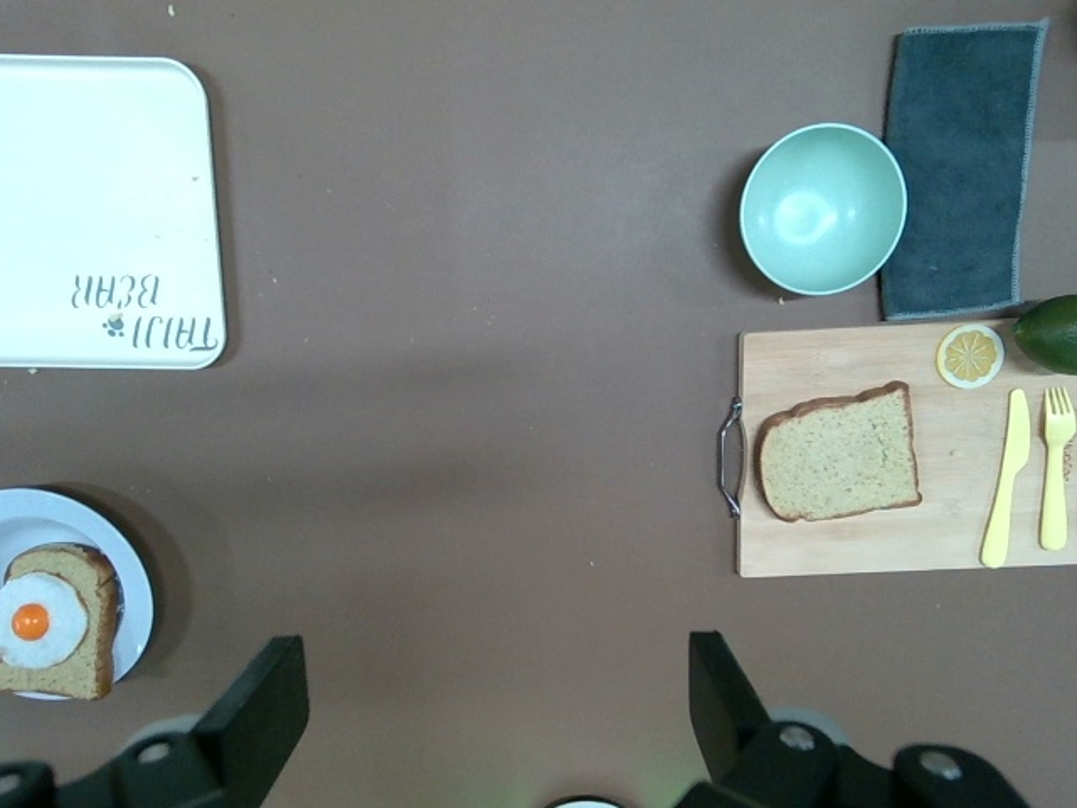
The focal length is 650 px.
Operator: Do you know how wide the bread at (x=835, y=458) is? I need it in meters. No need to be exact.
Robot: 0.14 m
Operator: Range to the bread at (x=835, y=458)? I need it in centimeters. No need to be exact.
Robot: About 58 cm from the camera.
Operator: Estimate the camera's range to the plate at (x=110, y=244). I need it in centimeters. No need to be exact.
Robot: The depth is 58 cm.
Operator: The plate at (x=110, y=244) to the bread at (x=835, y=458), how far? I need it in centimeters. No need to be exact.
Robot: Around 68 cm, point to point.
